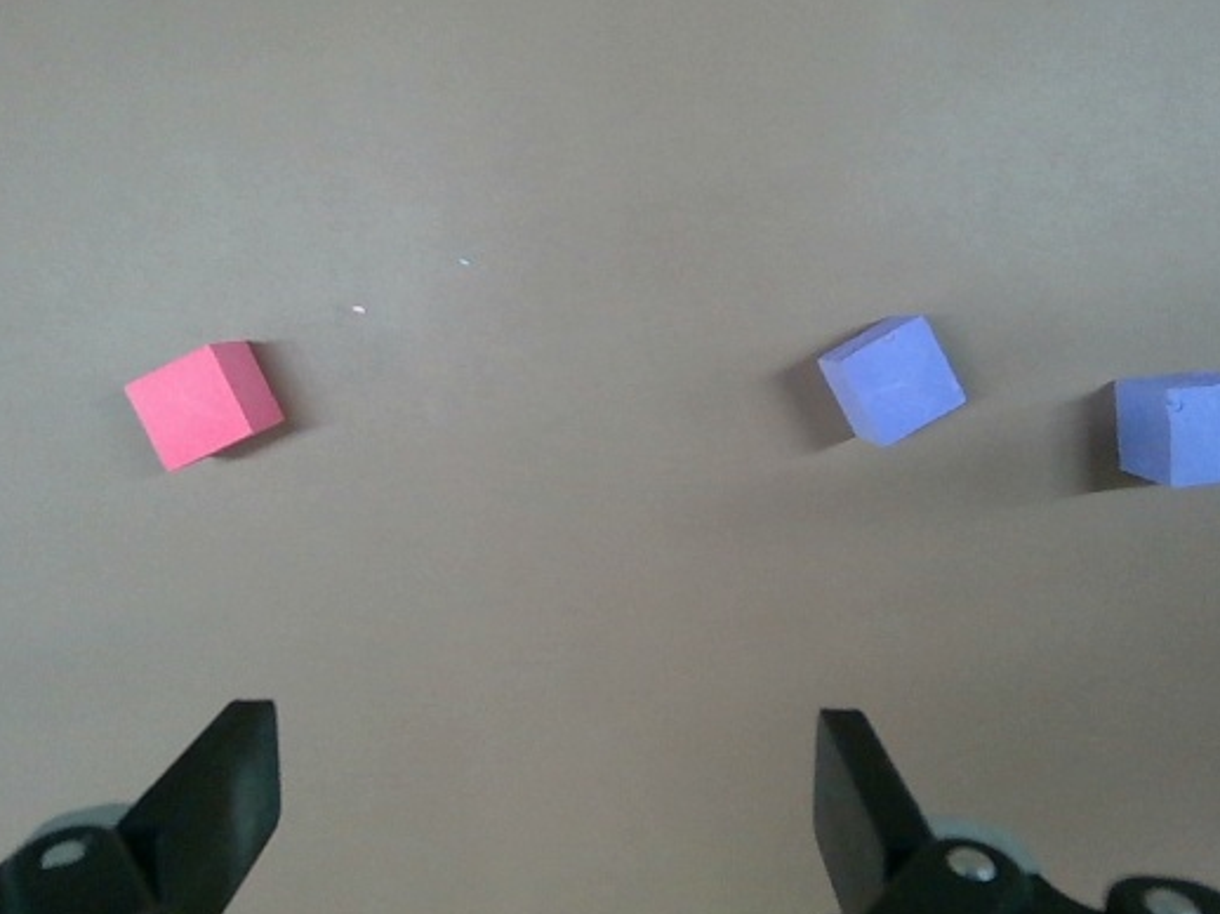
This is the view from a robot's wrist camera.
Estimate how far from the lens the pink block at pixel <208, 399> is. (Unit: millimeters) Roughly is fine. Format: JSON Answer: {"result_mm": 552}
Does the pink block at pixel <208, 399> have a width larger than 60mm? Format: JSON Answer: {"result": true}
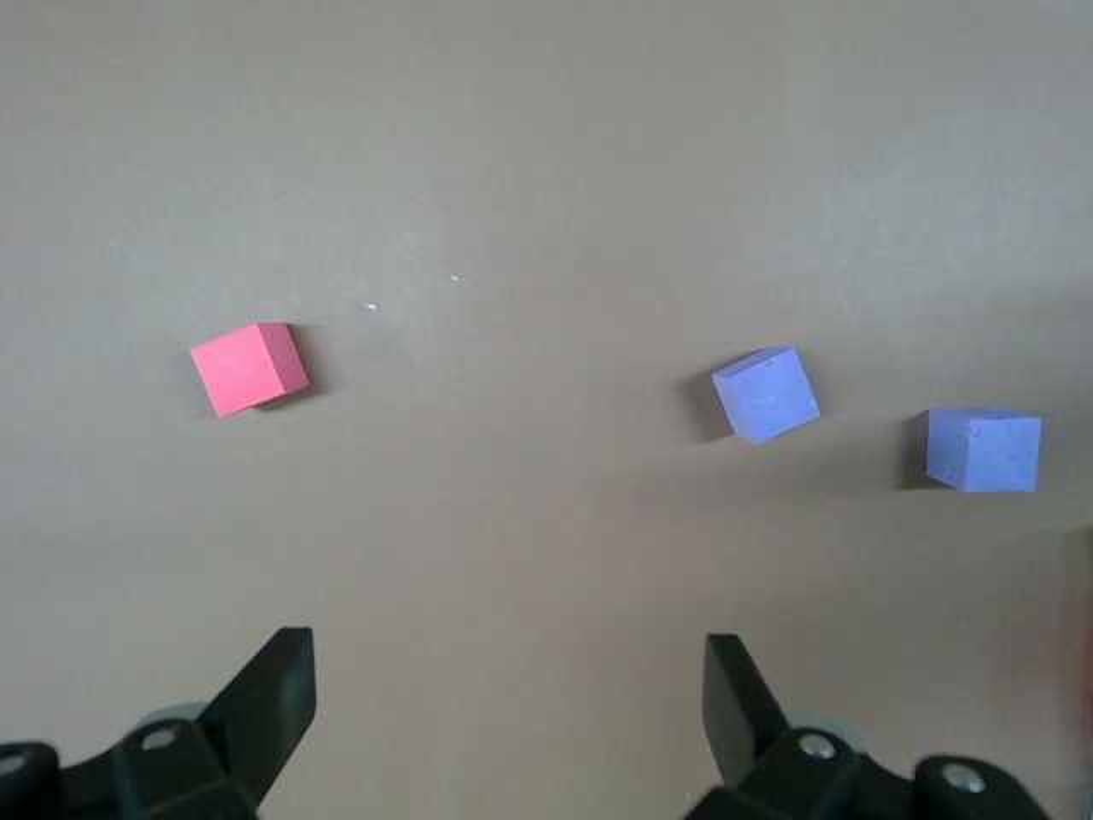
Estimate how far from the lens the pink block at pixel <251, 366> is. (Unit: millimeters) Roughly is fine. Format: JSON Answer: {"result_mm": 530}
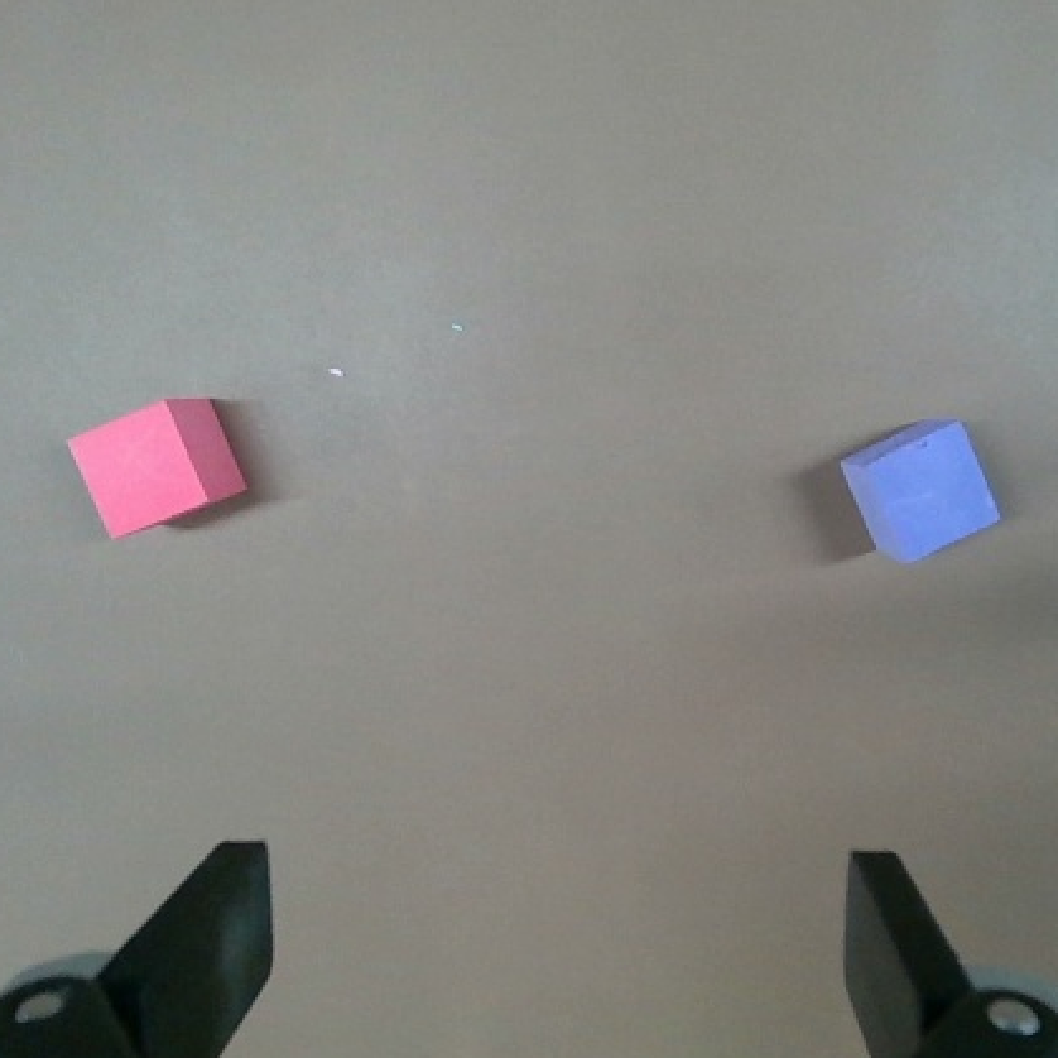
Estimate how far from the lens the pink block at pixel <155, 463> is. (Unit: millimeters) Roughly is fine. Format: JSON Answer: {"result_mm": 531}
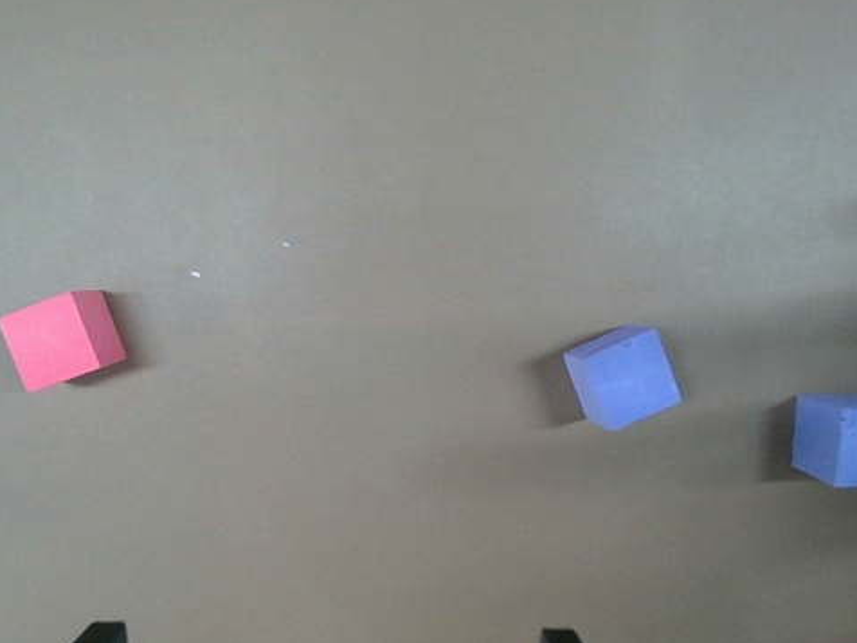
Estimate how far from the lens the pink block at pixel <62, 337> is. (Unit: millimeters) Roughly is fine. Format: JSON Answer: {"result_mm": 513}
